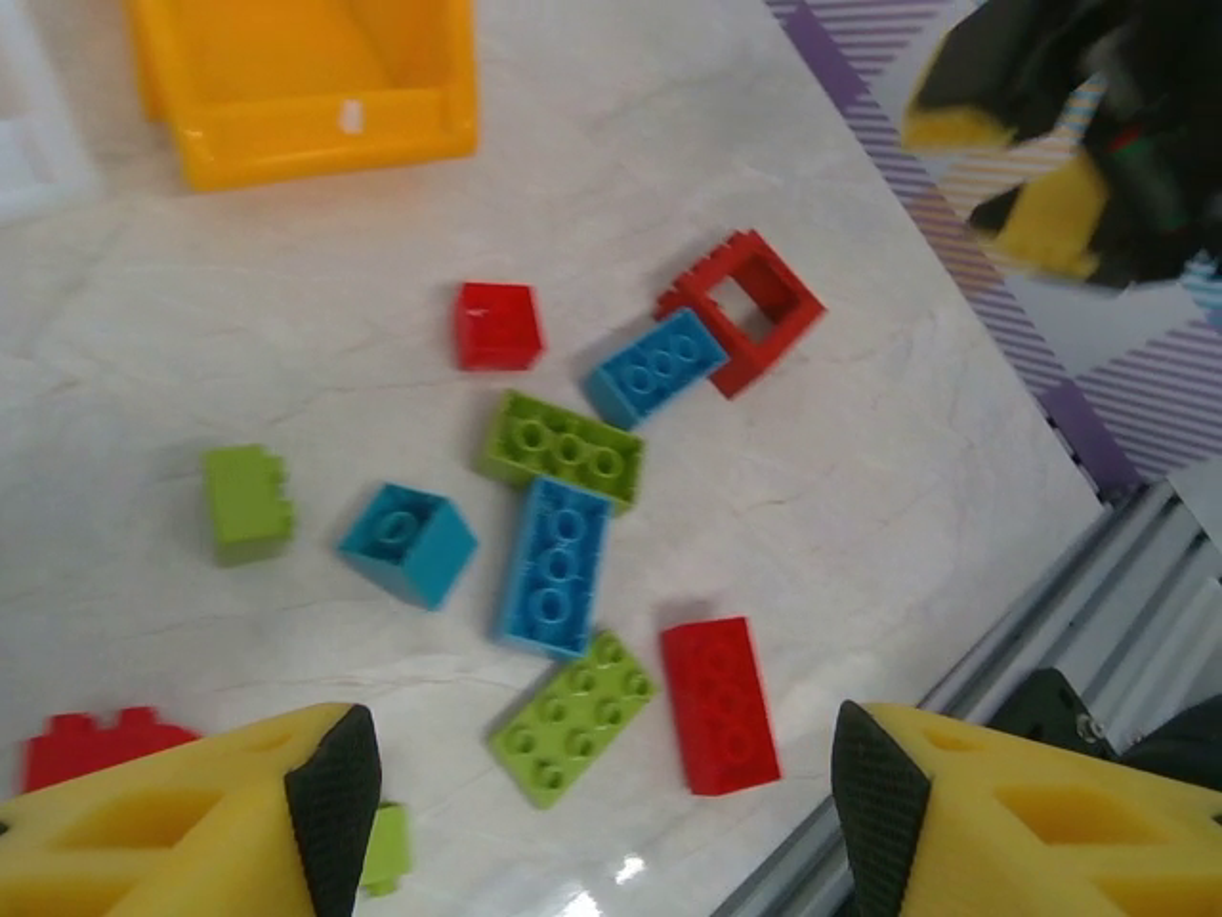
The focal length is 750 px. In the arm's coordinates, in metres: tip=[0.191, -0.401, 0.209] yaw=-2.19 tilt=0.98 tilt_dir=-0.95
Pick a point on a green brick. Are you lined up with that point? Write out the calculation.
Green brick: pixel (575, 717)
Where the gripper would land if it went straight down: (357, 792)
Error right in the picture ≈ 0.074 m
Error up in the picture ≈ 0.026 m
Picture right, in the arm's axes = (cos(yaw), sin(yaw)) = (cos(-2.19), sin(-2.19)) = (-0.580, -0.814)
Picture up, in the arm's axes = (-sin(yaw), cos(yaw)) = (0.814, -0.580)
Move = error right × picture right + error up × picture up = 0.074 × (-0.580, -0.814) + 0.026 × (0.814, -0.580) = (-0.022, -0.075) m
New position = tip + move = (0.191, -0.401) + (-0.022, -0.075) = (0.169, -0.476) m
Length of the move = √((-0.022)² + (-0.075)²) = 0.078 m
Lined up (within 0.02 m)? 0.078 ≥ 0.02, so no
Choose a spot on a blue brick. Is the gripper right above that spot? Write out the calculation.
Blue brick: pixel (409, 543)
Where the gripper would land if it went straight down: (357, 792)
Error right in the picture ≈ 0.004 m
Error up in the picture ≈ 0.079 m
Picture right, in the arm's axes = (cos(yaw), sin(yaw)) = (cos(-2.19), sin(-2.19)) = (-0.580, -0.814)
Picture up, in the arm's axes = (-sin(yaw), cos(yaw)) = (0.814, -0.580)
Move = error right × picture right + error up × picture up = 0.004 × (-0.580, -0.814) + 0.079 × (0.814, -0.580) = (0.062, -0.049) m
New position = tip + move = (0.191, -0.401) + (0.062, -0.049) = (0.253, -0.450) m
Length of the move = √(0.062² + (-0.049)²) = 0.079 m
Lined up (within 0.02 m)? 0.079 ≥ 0.02, so no
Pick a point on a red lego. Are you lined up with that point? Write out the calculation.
Red lego: pixel (728, 746)
Where the gripper would land if it went straight down: (357, 792)
Error right in the picture ≈ 0.133 m
Error up in the picture ≈ 0.016 m
Picture right, in the arm's axes = (cos(yaw), sin(yaw)) = (cos(-2.19), sin(-2.19)) = (-0.580, -0.814)
Picture up, in the arm's axes = (-sin(yaw), cos(yaw)) = (0.814, -0.580)
Move = error right × picture right + error up × picture up = 0.133 × (-0.580, -0.814) + 0.016 × (0.814, -0.580) = (-0.064, -0.118) m
New position = tip + move = (0.191, -0.401) + (-0.064, -0.118) = (0.127, -0.519) m
Length of the move = √((-0.064)² + (-0.118)²) = 0.134 m
Lined up (within 0.02 m)? 0.134 ≥ 0.02, so no
